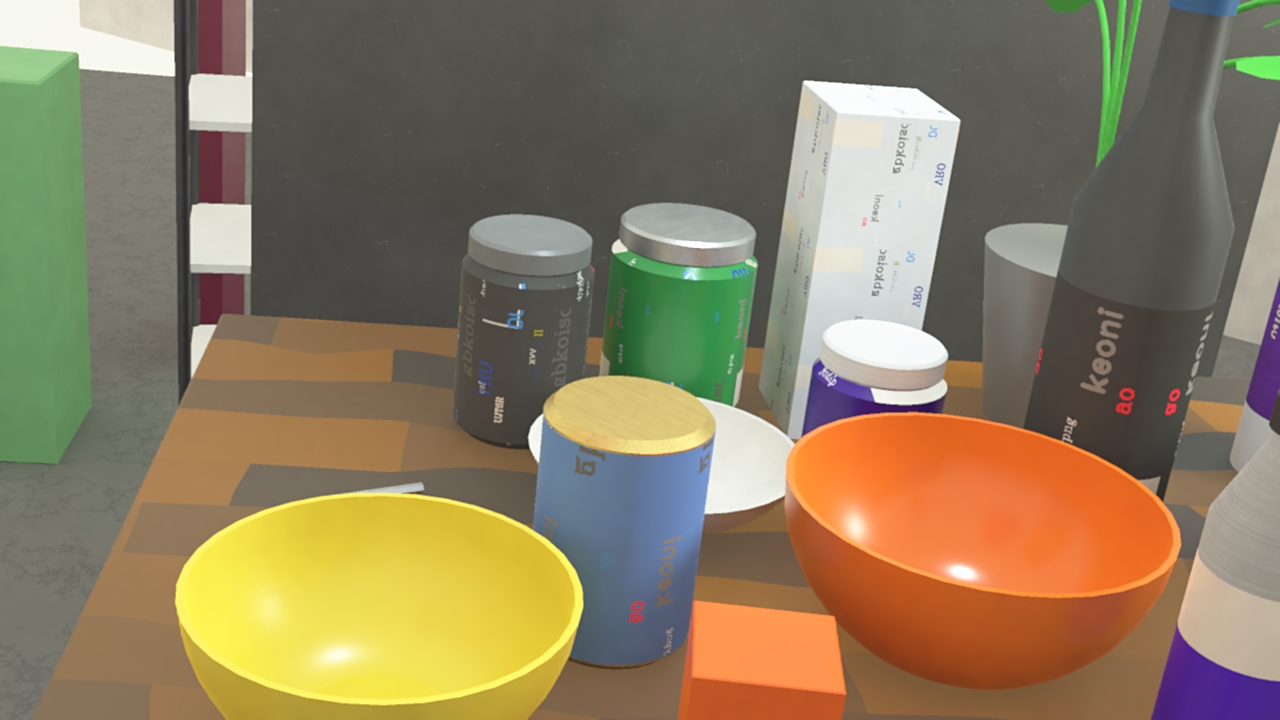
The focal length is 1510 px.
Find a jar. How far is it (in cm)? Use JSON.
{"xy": [680, 299], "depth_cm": 84.6}
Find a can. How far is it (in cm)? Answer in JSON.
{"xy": [626, 511], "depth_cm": 62.2}
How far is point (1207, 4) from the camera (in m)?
0.68
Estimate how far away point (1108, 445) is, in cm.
74.2
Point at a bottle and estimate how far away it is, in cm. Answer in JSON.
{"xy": [1143, 265], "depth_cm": 70.8}
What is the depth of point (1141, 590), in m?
0.62
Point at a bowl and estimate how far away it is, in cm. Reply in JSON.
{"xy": [975, 534], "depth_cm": 75.6}
